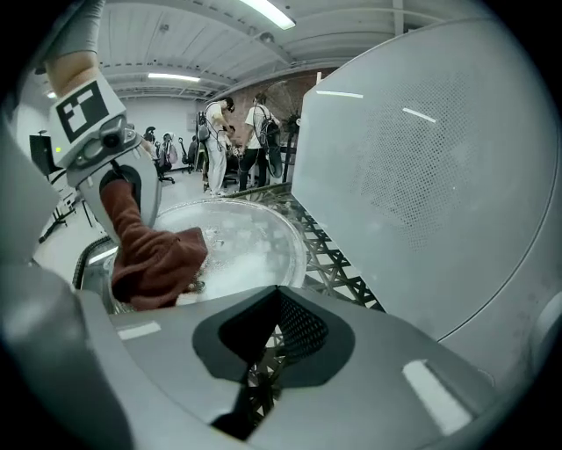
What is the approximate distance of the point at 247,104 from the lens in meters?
2.809

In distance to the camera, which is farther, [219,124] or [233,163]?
[233,163]

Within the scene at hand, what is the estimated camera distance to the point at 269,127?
1.629 m

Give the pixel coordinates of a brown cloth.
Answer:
(154, 259)

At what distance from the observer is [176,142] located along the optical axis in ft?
11.011

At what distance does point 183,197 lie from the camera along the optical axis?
2.029m

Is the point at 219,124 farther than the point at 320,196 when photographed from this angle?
Yes

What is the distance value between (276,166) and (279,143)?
1.161 ft

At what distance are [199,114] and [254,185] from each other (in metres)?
1.765

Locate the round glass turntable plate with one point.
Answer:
(247, 238)

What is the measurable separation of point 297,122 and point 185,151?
4.948 metres

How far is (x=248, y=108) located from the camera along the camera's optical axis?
2855 millimetres

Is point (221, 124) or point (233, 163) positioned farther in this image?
point (233, 163)

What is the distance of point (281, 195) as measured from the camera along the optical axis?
1.352ft

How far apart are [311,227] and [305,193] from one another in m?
0.072

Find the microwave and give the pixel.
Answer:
[439,177]

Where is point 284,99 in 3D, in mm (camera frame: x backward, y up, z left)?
(-2211, 2590, -84)

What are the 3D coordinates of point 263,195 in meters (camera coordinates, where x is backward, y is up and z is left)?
(-0.387, 0.079, 0.051)

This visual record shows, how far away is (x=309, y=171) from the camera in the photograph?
0.812 ft

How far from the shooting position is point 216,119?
146.7 cm
